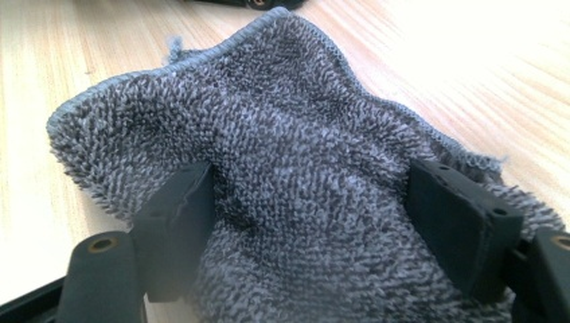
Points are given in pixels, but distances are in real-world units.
From pixel (461,288) to pixel (343,82) it is 3.1 inches.
In camera coordinates, pixel (343,82) has a depth of 4.5 inches.
The scene depth at pixel (344,42) is 6.6 inches.
Between pixel (194,124) and pixel (461,288), the one more in the foreground is pixel (461,288).
Relative to the camera, pixel (446,62) sits at a depth of 6.1 inches.
The camera is separated from pixel (97,194) by 3.6 inches.
The camera is separated from pixel (334,249) by 3.2 inches.
